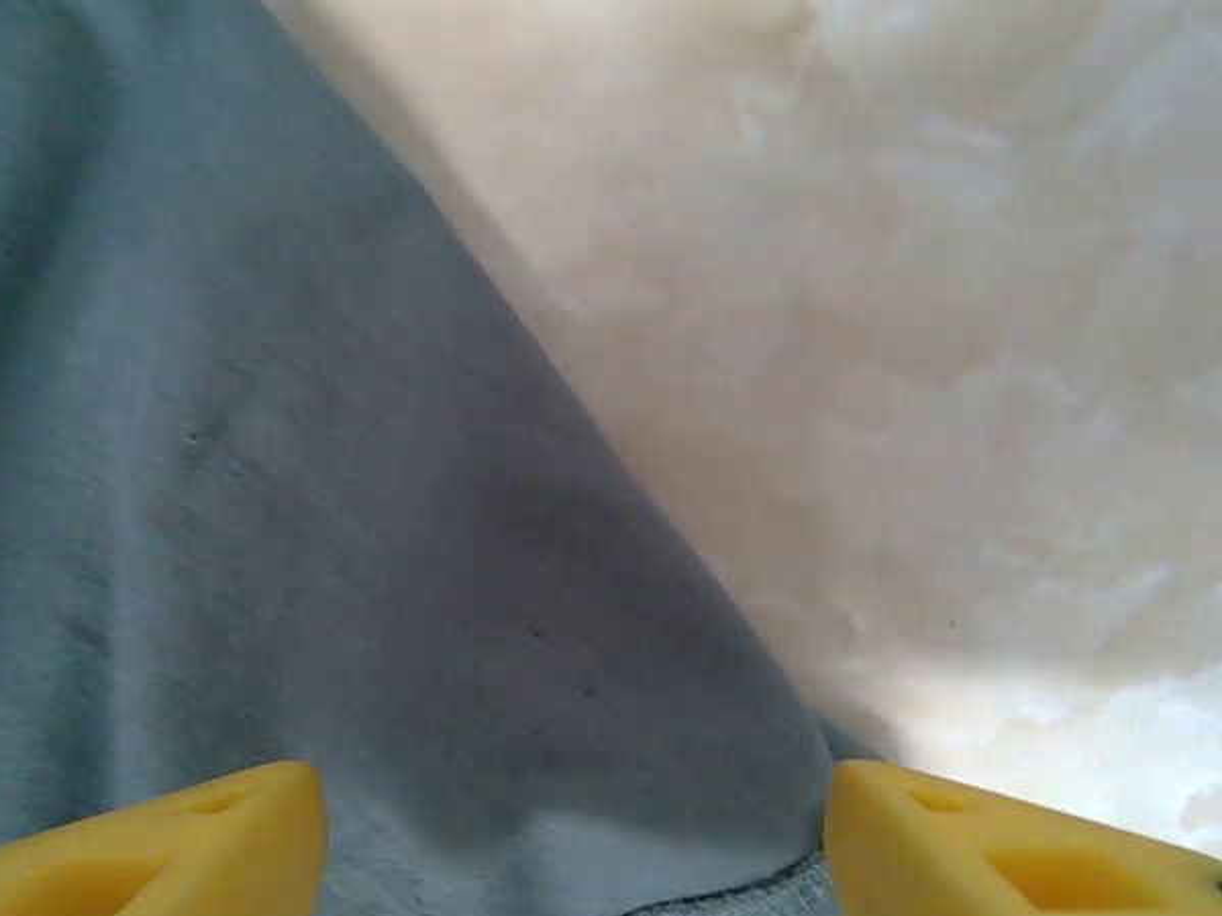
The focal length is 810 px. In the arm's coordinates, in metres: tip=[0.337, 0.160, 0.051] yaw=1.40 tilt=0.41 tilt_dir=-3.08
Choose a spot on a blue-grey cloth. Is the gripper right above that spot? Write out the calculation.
Blue-grey cloth: pixel (270, 498)
Spot straight below the gripper: (597, 706)
Gap right in the picture ~ -0.053 m
Gap up in the picture ~ 0.033 m
Picture right, in the arm's axes = (cos(yaw), sin(yaw)) = (cos(1.40), sin(1.40)) = (0.170, 0.985)
Picture up, in the arm's axes = (-sin(yaw), cos(yaw)) = (-0.985, 0.170)
Move = gap right * picture right + gap up * picture up = -0.053 * (0.170, 0.985) + 0.033 * (-0.985, 0.170) = (-0.042, -0.047) m
Goal = tip + move = (0.337, 0.160) + (-0.042, -0.047) = (0.295, 0.113) m
Distance to move = sqrt((-0.042)**2 + (-0.047)**2) = 0.063 m
Lined up (within 0.02 m)? 0.063 >= 0.02, so no
